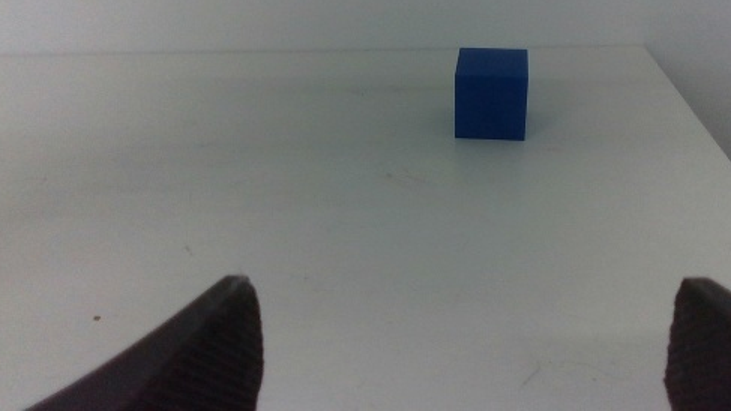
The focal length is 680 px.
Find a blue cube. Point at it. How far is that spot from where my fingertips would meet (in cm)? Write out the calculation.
Where the fingertips would meet: at (464, 327), depth ≈ 11.9 cm
Blue cube: at (491, 93), depth ≈ 46.8 cm
Forward = object depth − fingertip depth = 46.8 − 11.9 = 34.9 cm
Right of the fingertips ≈ 4.1 cm
Down from the fingertips ≈ -6.7 cm
Straight-line distance = √(forward² + right² + down²) = √(34.9² + 4.1² + (-6.7)²) = 35.8 cm
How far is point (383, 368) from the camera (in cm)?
30.5
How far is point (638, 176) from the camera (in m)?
0.44
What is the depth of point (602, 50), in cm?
63.7
